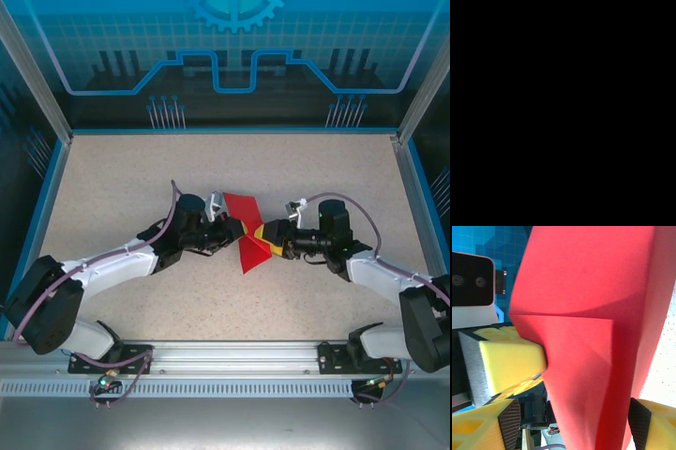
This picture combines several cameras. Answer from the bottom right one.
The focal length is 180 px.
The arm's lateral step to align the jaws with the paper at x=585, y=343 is 0.2 inches right.
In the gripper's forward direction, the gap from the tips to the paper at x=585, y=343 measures 0.6 inches.
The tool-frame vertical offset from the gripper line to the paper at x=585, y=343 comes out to 1.1 inches up.
